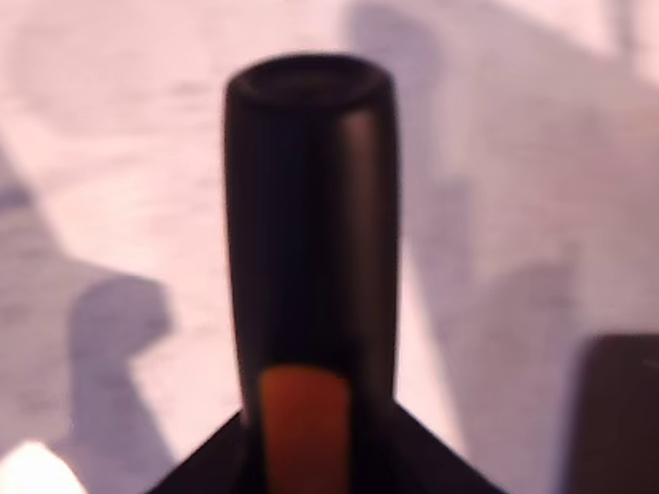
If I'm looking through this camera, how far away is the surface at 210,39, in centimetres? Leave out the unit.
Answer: 16.3
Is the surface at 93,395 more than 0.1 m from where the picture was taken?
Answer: yes
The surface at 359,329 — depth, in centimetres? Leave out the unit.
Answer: 7.5
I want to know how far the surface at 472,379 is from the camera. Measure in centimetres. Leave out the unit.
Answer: 23.2
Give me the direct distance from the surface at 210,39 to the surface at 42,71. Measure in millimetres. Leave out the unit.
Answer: 40
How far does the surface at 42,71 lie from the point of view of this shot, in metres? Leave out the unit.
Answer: 0.137
